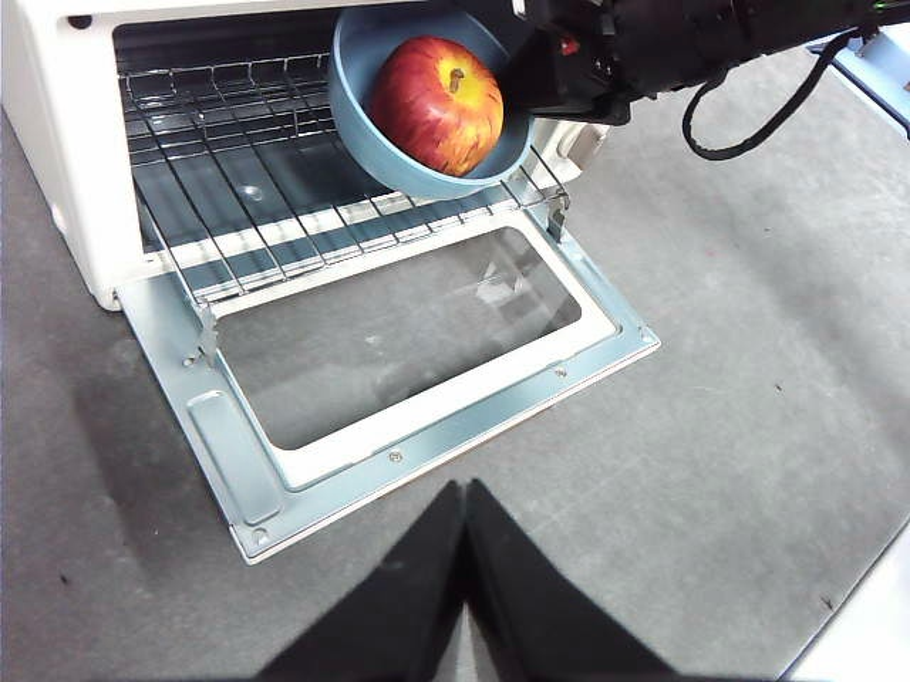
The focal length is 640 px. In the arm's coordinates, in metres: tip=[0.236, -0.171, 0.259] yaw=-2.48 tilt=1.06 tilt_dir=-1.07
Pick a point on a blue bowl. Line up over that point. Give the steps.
Blue bowl: at (356, 64)
Spot straight below the gripper: below the image
Offset right in the image ≈ -0.040 m
Offset up in the image ≈ 0.289 m
Image right, in the arm's axes = (cos(yaw), sin(yaw)) = (cos(-2.48), sin(-2.48)) = (-0.789, -0.614)
Image up, in the arm's axes = (-sin(yaw), cos(yaw)) = (0.614, -0.789)
Move = offset right × image right + offset up × image up = -0.040 × (-0.789, -0.614) + 0.289 × (0.614, -0.789) = (0.209, -0.203) m
Target = tip + move = (0.236, -0.171) + (0.209, -0.203) = (0.445, -0.374) m
Distance to move = √(0.209² + (-0.203)²) = 0.291 m
Lined up to begin with (within 0.02 m)? 0.291 ≥ 0.02, so no
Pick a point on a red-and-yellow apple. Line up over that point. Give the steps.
Red-and-yellow apple: at (437, 105)
Spot straight below the gripper: below the image
Offset right in the image ≈ 0.005 m
Offset up in the image ≈ 0.259 m
Image right, in the arm's axes = (cos(yaw), sin(yaw)) = (cos(-2.48), sin(-2.48)) = (-0.789, -0.614)
Image up, in the arm's axes = (-sin(yaw), cos(yaw)) = (0.614, -0.789)
Move = offset right × image right + offset up × image up = 0.005 × (-0.789, -0.614) + 0.259 × (0.614, -0.789) = (0.155, -0.207) m
Target = tip + move = (0.236, -0.171) + (0.155, -0.207) = (0.391, -0.378) m
Distance to move = √(0.155² + (-0.207)²) = 0.259 m
Lined up to begin with (within 0.02 m)? 0.259 ≥ 0.02, so no
